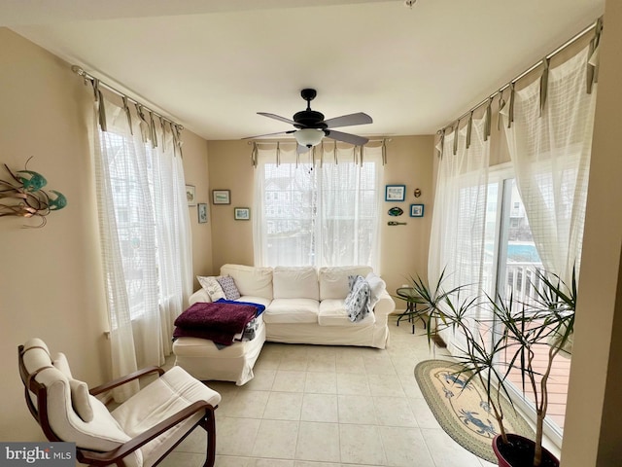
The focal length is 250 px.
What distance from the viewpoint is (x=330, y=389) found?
234cm

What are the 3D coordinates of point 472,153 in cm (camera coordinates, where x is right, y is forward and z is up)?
(158, 248, 78)

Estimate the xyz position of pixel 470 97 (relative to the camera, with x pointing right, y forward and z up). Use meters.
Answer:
(1.49, 2.36, 1.26)

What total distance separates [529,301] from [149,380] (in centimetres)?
355

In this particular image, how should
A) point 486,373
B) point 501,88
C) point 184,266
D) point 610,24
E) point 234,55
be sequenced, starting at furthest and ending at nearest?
point 184,266 → point 486,373 → point 501,88 → point 234,55 → point 610,24

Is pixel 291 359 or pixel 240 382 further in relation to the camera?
pixel 291 359

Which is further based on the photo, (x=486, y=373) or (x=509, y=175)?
(x=486, y=373)

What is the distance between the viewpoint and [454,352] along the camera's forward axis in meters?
2.82

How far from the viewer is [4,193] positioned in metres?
1.43

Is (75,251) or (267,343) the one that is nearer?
(75,251)

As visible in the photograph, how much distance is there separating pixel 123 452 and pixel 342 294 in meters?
2.64

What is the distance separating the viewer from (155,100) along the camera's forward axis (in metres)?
2.42

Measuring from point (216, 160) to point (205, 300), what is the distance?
6.96ft

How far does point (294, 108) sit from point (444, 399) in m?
3.04

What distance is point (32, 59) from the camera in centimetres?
158

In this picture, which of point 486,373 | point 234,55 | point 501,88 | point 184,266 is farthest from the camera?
point 184,266

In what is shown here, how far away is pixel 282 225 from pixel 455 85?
262 centimetres

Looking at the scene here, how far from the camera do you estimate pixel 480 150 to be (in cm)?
235

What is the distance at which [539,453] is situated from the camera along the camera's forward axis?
127 centimetres

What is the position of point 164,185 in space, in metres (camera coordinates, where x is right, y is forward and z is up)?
(-1.56, 2.71, 0.51)

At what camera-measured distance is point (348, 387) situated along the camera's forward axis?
2.37 meters

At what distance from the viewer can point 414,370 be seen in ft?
8.62

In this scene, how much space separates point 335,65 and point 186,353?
271 cm
